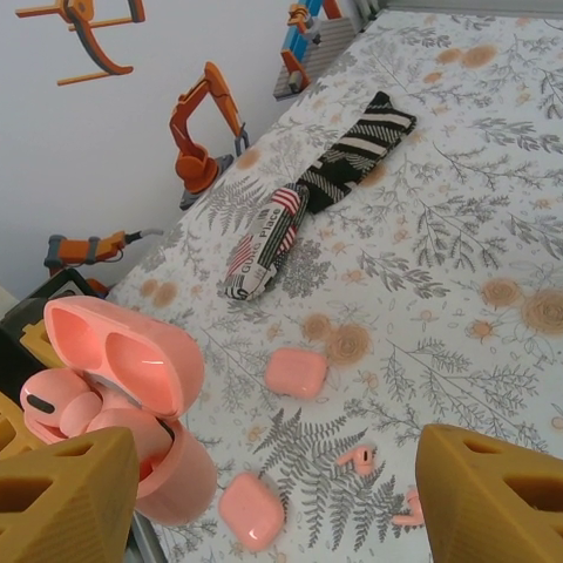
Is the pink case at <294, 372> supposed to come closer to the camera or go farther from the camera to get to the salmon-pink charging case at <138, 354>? Closer.
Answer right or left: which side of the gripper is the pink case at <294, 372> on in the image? Right.
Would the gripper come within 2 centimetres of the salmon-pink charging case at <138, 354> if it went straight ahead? Nope.
